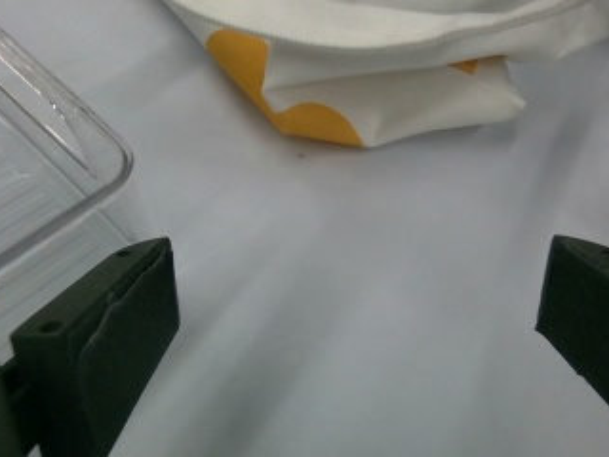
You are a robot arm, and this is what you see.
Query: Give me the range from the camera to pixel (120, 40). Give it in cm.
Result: 23.5 centimetres.
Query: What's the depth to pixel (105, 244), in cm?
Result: 17.2 centimetres.
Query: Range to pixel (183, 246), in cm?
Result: 17.7 centimetres.
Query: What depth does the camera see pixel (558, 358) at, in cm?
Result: 17.8 centimetres.
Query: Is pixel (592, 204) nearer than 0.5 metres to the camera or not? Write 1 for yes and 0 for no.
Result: 1
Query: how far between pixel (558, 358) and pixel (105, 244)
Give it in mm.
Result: 202 millimetres.
